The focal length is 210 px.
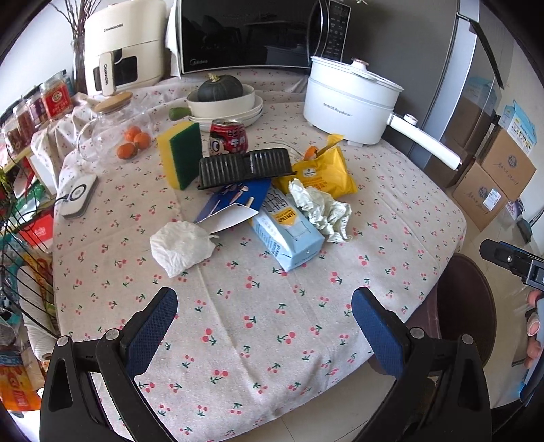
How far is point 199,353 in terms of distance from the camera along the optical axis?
0.17 m

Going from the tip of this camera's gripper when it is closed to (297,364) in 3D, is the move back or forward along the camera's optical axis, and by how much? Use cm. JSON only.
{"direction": "forward", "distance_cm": 3.4}

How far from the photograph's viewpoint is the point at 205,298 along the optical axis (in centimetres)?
20.4

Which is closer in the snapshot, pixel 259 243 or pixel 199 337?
pixel 199 337

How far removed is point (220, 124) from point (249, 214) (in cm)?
15.6

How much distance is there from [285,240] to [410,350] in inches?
6.49

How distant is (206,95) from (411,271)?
1.582 ft

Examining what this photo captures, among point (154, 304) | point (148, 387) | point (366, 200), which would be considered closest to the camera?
point (154, 304)

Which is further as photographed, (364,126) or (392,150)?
(392,150)

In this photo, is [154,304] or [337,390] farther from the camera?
[337,390]

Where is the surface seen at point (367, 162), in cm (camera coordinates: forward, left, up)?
(39.2, -21.6, 14.3)

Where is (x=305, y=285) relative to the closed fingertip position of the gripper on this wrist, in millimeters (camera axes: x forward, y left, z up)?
(94, -44, -28)

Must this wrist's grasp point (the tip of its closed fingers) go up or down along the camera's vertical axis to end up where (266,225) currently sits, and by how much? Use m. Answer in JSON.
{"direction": "up", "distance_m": 0.039}

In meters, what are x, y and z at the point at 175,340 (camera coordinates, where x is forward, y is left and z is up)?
(0.173, 0.090, -0.110)

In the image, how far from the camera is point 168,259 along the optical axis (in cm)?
19.4

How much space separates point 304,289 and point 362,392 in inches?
17.54

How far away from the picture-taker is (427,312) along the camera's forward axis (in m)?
0.24

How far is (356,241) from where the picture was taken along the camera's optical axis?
25.6cm

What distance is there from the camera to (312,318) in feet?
0.66

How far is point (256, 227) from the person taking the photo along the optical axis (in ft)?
0.81

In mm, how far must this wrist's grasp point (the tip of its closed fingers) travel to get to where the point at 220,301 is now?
96

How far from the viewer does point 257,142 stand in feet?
1.26

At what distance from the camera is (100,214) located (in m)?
0.25

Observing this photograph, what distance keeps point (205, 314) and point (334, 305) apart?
13.8cm

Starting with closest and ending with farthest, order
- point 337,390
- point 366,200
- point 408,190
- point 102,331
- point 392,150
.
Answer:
point 102,331
point 366,200
point 408,190
point 337,390
point 392,150

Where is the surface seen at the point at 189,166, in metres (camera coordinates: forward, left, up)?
(0.283, 0.112, 0.092)

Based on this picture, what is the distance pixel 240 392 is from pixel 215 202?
21.1cm
